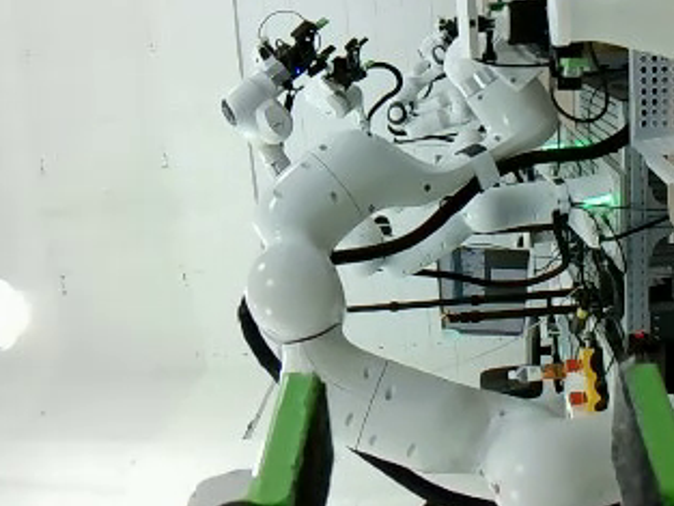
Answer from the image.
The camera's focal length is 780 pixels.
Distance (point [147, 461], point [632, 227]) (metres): 3.38
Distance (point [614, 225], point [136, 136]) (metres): 3.48
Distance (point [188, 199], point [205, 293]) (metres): 0.62
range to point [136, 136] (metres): 4.65
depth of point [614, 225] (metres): 1.79
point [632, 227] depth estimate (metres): 1.76
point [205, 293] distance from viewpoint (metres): 4.95
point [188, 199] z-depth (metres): 4.76
